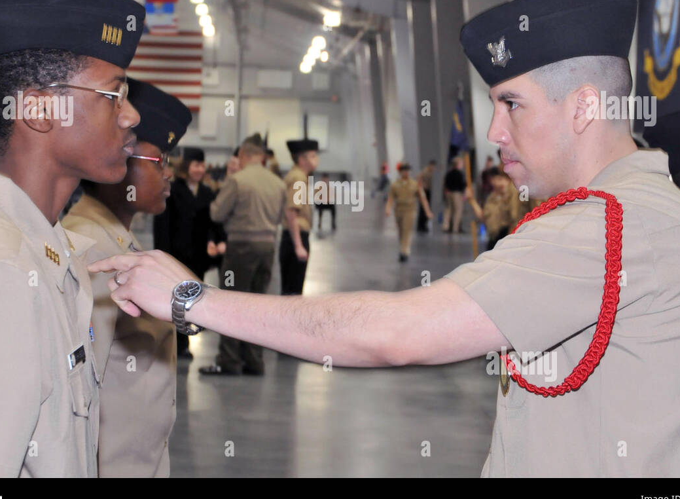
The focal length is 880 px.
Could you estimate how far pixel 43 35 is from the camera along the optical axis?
171cm

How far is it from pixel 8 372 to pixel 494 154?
1811 cm

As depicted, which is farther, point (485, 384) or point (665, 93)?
point (665, 93)

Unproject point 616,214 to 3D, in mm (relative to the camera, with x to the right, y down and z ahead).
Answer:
(444, -56, 1419)

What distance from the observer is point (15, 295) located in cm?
143

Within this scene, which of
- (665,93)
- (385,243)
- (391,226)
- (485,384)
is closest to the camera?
(485,384)

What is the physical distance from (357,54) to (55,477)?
41145 millimetres

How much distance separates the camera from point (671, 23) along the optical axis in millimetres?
11066

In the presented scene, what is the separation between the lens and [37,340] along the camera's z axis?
145 centimetres

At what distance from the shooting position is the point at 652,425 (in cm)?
142

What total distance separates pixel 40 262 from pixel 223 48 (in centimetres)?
4707

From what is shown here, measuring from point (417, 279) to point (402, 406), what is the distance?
6.08 meters

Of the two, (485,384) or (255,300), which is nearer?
(255,300)

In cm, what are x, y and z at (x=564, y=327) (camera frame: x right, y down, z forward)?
(35, 12, 140)

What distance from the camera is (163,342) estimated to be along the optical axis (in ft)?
9.34

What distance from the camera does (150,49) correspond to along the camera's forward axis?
33.8 metres

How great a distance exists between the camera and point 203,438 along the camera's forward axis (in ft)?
18.2

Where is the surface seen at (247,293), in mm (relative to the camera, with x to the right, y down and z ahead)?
(-154, 74, 1469)

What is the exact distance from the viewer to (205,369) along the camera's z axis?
7.46 meters

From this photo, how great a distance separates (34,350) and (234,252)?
6.61 metres

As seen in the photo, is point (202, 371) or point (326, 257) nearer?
point (202, 371)

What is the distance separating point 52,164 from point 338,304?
727 mm

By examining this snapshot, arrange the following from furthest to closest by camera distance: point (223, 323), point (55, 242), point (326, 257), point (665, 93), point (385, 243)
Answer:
point (385, 243) > point (326, 257) > point (665, 93) > point (55, 242) > point (223, 323)
